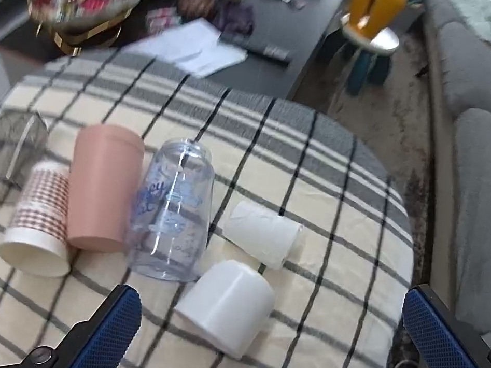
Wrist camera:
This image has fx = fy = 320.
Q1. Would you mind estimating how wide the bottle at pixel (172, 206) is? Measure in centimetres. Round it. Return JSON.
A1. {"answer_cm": 7}

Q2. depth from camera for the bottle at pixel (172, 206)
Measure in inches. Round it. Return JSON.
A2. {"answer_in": 10}

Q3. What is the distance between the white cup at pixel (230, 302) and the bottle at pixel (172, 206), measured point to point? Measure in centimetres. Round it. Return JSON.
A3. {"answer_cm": 9}

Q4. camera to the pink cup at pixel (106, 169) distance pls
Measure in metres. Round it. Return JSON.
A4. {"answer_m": 0.25}

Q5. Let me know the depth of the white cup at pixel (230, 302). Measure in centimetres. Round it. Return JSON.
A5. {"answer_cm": 23}

